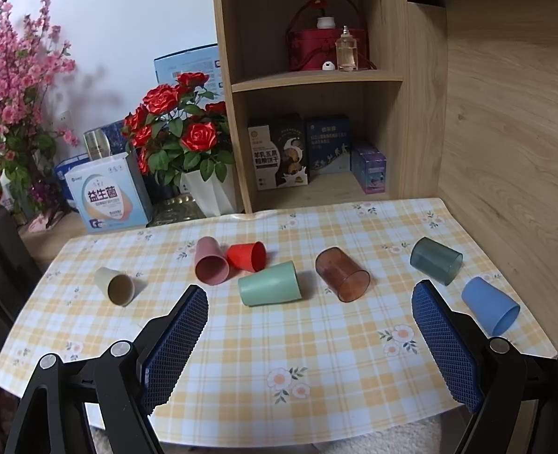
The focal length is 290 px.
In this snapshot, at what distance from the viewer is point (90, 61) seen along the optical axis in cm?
81.6

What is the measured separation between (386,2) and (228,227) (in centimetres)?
73.5

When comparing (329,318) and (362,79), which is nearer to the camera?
(329,318)

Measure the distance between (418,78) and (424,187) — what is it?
1.024ft

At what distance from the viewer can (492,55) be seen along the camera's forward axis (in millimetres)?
375

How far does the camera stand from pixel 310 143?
0.952 meters

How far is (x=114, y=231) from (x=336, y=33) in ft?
3.127

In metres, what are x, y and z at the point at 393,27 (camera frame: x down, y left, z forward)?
(-0.494, -0.273, 0.548)

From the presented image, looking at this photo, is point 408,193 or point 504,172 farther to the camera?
point 408,193

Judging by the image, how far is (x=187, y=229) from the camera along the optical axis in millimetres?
775

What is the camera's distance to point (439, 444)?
25.2cm

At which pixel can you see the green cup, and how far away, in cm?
(270,285), 49.3 cm

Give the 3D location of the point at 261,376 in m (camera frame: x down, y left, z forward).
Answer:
(0.229, 0.031, 0.402)

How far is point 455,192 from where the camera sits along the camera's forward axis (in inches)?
25.53

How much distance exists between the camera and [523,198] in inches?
15.34

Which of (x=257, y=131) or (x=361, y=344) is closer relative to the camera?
(x=361, y=344)

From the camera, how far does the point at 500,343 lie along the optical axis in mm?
64

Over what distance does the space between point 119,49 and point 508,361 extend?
1228 millimetres
